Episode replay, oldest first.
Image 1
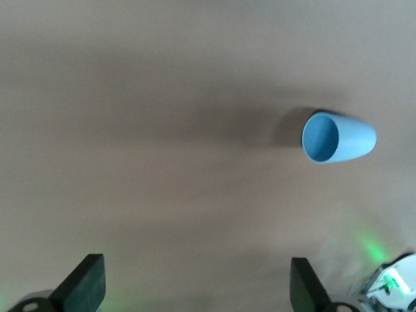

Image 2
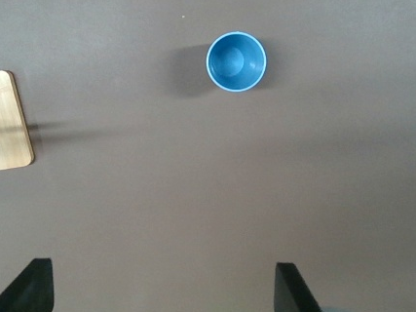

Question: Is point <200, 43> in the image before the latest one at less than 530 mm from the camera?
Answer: Yep

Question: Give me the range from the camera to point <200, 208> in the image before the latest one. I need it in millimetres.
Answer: ~556 mm

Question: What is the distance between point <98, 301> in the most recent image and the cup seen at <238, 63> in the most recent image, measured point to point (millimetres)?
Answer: ~496 mm

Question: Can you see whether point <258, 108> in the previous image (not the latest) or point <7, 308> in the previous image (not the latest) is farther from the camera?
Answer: Point <7, 308> in the previous image (not the latest)

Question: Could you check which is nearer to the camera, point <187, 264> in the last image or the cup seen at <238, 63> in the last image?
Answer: The cup seen at <238, 63> in the last image

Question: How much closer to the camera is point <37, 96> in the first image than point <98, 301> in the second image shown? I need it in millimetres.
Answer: 336 mm

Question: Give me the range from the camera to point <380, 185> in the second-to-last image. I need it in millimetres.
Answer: ~696 mm

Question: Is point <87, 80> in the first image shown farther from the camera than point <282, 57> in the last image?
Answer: Nope

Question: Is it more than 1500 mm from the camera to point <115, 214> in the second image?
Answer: Nope

